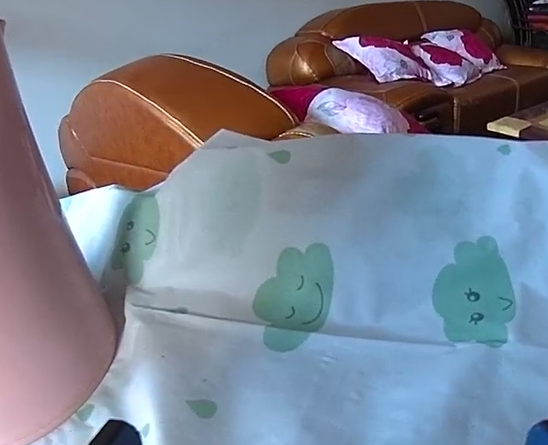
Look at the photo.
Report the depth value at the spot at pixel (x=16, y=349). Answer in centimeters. 19
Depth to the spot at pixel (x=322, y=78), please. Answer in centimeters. 231
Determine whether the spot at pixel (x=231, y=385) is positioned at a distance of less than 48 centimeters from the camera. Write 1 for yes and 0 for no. 1
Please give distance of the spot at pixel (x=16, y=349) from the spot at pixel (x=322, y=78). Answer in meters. 2.29
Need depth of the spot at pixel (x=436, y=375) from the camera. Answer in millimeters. 189
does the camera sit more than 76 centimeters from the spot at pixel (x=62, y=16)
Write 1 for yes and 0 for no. 1
